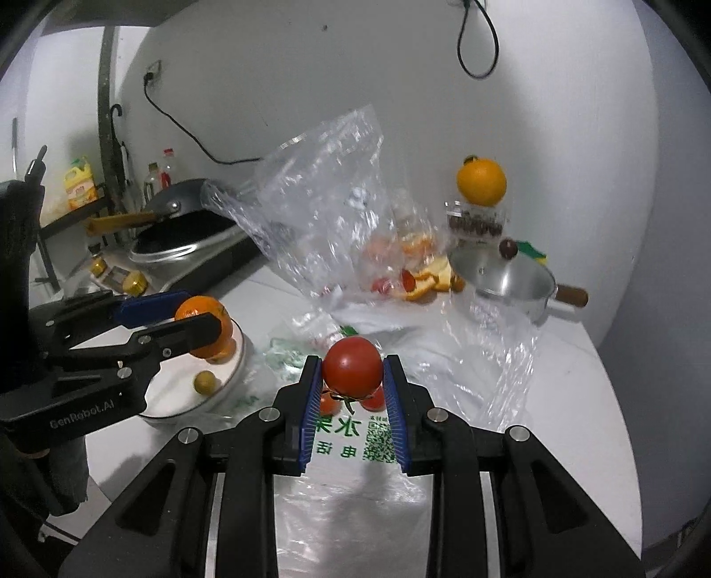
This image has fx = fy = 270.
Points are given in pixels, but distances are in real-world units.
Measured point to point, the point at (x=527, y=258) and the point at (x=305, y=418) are 40.0 centimeters apart.
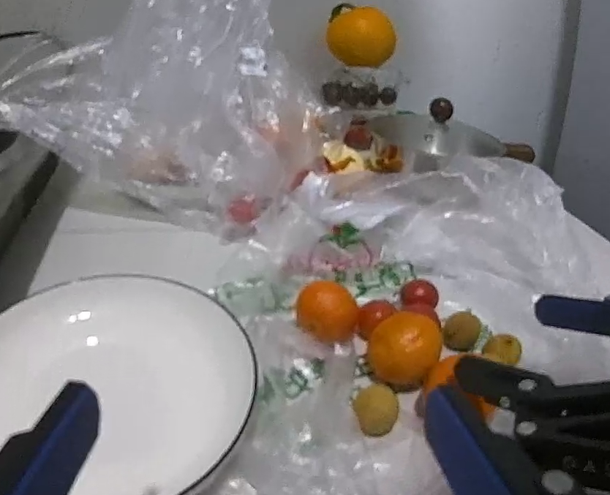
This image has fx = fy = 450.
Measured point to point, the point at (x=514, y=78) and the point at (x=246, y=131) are 70.4 centimeters apart.
